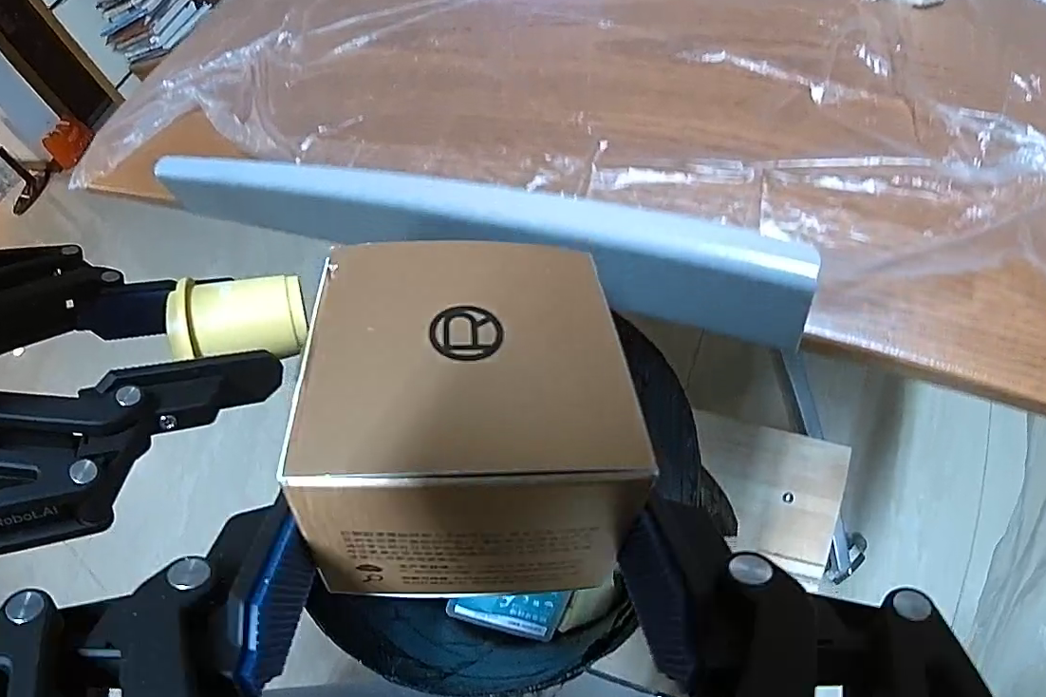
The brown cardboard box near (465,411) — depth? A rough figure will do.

roughly 89 mm

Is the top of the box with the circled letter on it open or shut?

The top of the box is shut.

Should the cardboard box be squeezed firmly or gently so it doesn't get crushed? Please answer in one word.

Gently

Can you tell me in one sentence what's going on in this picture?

A black robotic gripper holds a brown cardboard box above a dark round container, next to a wooden table covered with clear plastic, while another gripper on the left holds a yellow cylindrical object.

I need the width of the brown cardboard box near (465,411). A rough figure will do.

roughly 55 mm

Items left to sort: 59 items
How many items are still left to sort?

59 items

